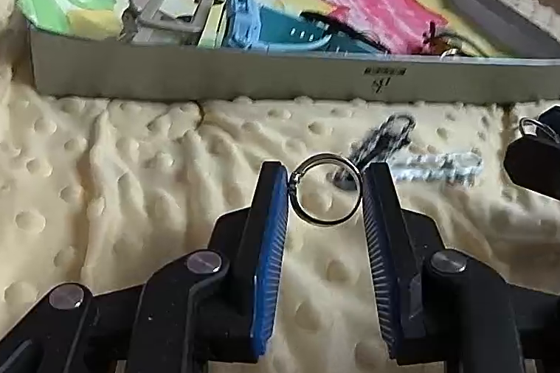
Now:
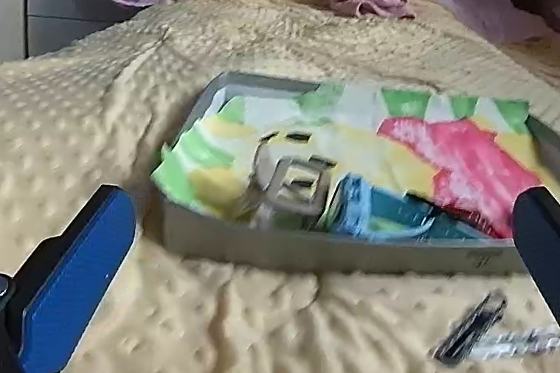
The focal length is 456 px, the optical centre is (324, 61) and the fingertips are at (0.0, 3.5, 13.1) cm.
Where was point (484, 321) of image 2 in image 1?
[388, 142]
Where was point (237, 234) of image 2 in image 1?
[110, 59]
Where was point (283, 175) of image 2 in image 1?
[161, 0]
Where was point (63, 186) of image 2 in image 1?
out of view
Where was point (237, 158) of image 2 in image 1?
[118, 2]
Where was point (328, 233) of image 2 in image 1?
[213, 48]
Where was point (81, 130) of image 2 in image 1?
out of view
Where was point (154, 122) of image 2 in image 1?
out of view
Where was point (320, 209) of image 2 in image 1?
[203, 26]
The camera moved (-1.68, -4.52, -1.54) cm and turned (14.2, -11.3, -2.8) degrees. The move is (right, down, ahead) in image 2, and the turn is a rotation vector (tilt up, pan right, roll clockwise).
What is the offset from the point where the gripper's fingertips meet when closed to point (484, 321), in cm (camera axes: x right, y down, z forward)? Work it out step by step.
Same point in image 1: (388, 142)
Lens distortion: too large to triangulate
Depth ~ 19.3 cm
Right of the camera ~ 8.1 cm
Down from the camera ~ 13.2 cm
From the fingertips = (right, down, depth) - fingertips = (8.1, 13.2, 19.3) - (0.0, 3.5, 13.1) = (8.1, 9.7, 6.2) cm
Between the fingers? no
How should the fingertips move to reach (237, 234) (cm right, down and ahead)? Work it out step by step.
Same point in image 1: (110, 59)
Lens distortion: too large to triangulate
Depth ~ 21.9 cm
Right of the camera ~ -4.5 cm
Down from the camera ~ 8.9 cm
From the fingertips = (right, down, depth) - fingertips = (-4.5, 8.9, 21.9) - (0.0, 3.5, 13.1) = (-4.5, 5.4, 8.8) cm
Between the fingers? no
